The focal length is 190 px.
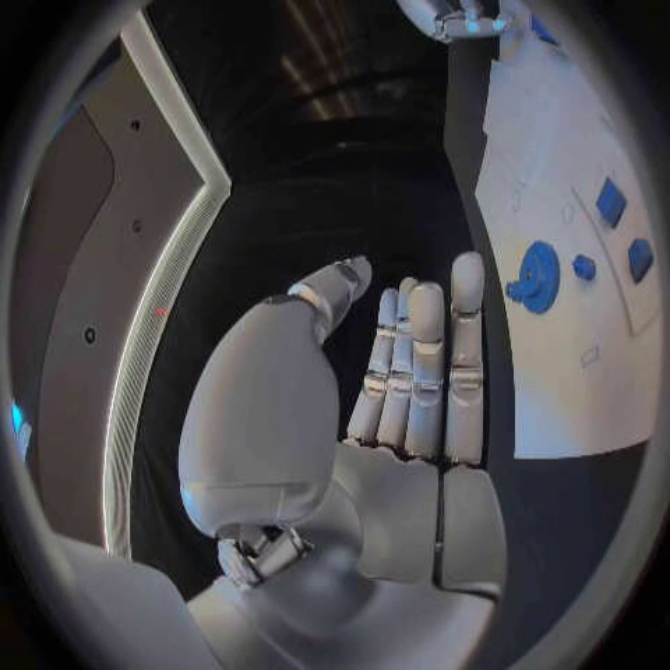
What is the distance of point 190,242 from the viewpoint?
1.062 m

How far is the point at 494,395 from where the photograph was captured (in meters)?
0.234

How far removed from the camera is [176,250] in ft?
3.286
